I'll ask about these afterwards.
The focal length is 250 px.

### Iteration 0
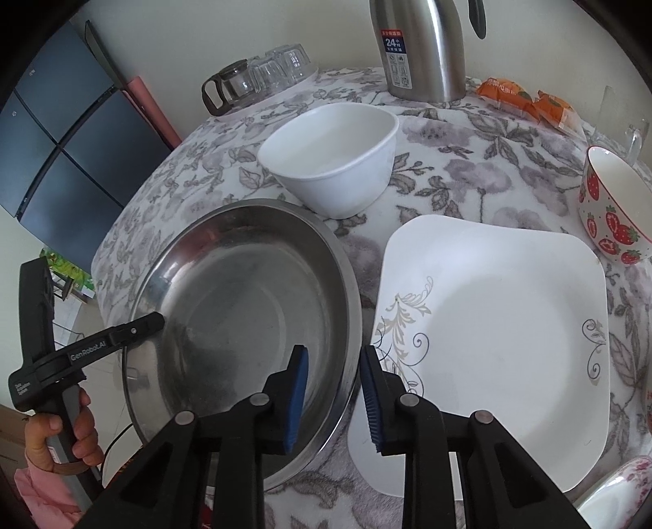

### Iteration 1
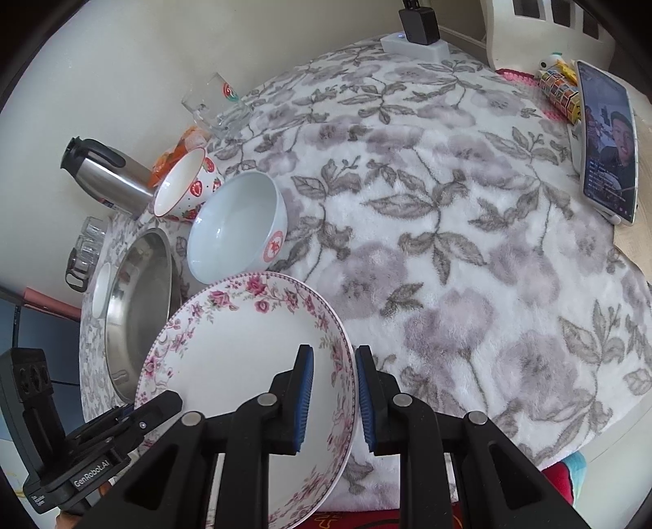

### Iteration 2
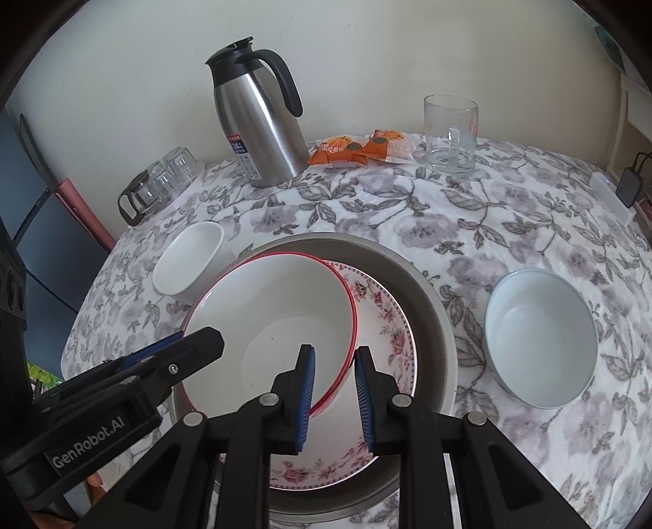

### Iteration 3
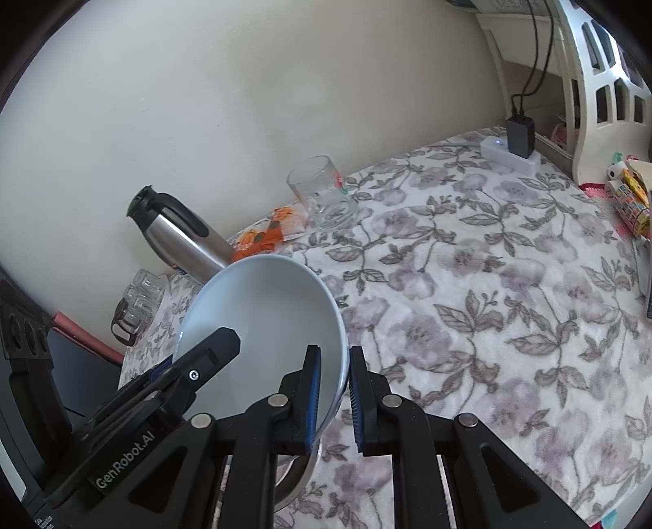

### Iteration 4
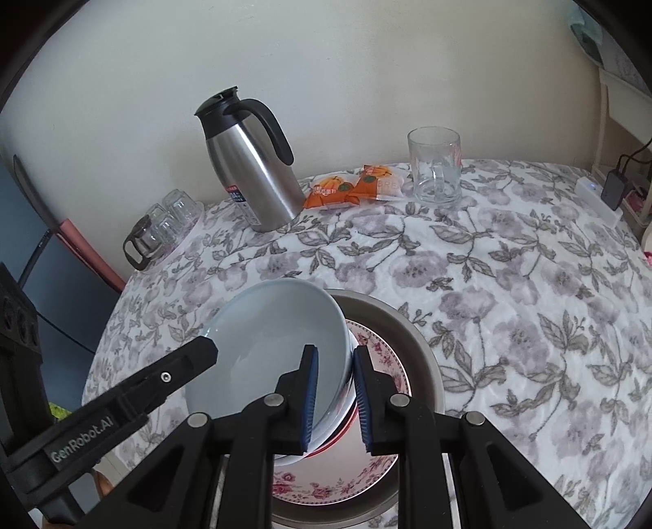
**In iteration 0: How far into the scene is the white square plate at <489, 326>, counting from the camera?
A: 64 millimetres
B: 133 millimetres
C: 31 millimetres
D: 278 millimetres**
B

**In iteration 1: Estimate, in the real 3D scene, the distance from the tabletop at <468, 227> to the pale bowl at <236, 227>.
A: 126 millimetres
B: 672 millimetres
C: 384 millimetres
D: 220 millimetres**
D

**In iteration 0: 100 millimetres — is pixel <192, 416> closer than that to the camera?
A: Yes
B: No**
A

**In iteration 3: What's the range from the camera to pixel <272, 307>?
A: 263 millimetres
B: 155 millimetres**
B

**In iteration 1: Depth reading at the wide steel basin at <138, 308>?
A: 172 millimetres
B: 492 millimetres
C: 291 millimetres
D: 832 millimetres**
C

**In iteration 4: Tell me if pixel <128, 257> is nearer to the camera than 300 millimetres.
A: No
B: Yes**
A

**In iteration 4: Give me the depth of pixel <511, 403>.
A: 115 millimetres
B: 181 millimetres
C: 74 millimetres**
B

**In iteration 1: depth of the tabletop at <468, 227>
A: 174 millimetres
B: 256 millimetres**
A

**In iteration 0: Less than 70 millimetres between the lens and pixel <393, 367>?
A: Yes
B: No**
B

